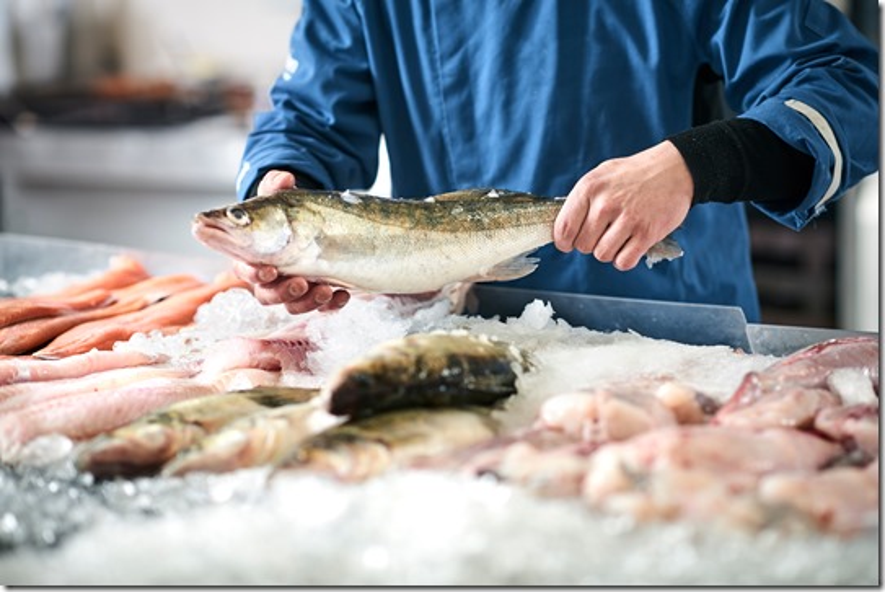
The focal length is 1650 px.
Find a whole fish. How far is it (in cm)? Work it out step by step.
Location: (388, 238)
Edges: (193, 229), (677, 248)
Size in pixels = sqrt((677 - 193)**2 + (248 - 229)**2) = 484 px
Actual size ~ 44.0 cm
Depth = focal length * actual size / size in pixels = 1650 * 44.0 / 484 = 150.0 cm
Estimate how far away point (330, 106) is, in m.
1.883
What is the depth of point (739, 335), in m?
1.485
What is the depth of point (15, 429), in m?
1.310
